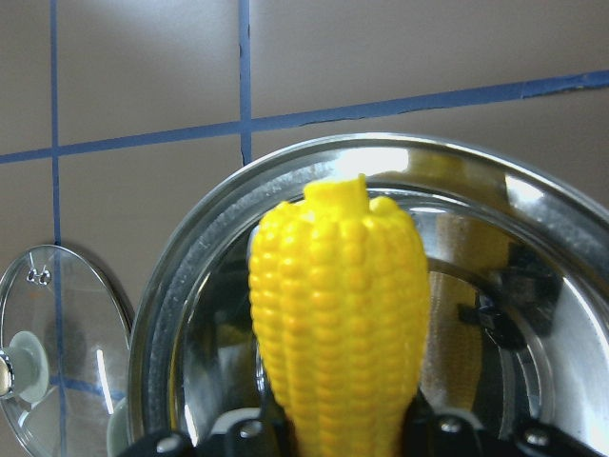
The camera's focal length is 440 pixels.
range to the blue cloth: blue cloth not visible
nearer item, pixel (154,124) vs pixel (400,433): pixel (400,433)
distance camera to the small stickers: can't see any small stickers
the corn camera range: 12.0 cm
